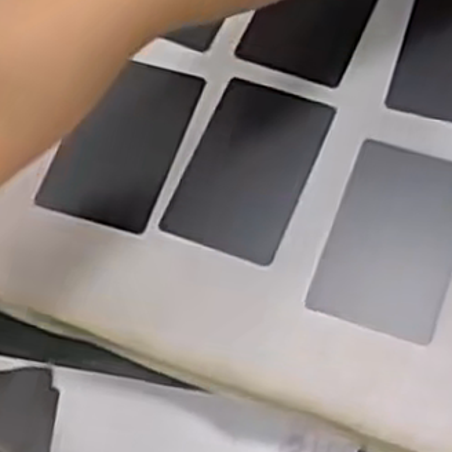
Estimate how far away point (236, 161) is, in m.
0.443
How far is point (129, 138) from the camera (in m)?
0.453
